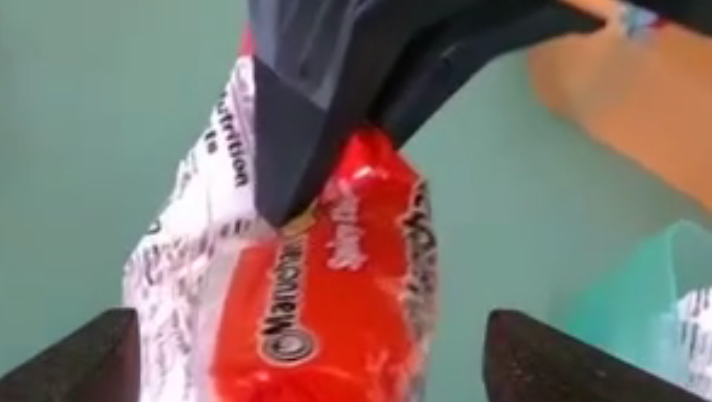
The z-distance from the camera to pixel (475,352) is 36.6 cm.
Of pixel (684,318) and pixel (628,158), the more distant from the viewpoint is pixel (628,158).
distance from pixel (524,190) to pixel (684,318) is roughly 11.2 cm
